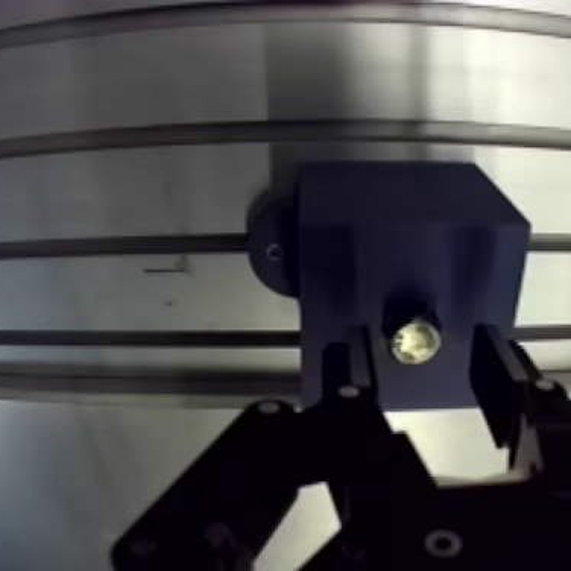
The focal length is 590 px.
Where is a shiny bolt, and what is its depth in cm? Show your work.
Pixel: (413, 340)
Endpoints: (398, 360), (434, 325)
Span in pixels = √((434 - 398)² + (360 - 325)²) = 50 px
True span ≈ 1.6 cm
Distance from the camera = focal length × true span / span in pixels = 590 × 1.6 / 50 = 18.9 cm
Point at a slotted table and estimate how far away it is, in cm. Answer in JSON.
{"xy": [59, 182], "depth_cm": 23.7}
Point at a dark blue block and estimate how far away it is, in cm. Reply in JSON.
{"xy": [409, 243], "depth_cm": 17.5}
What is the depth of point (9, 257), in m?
0.254
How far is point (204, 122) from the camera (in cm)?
22.7
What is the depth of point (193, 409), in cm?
28.3
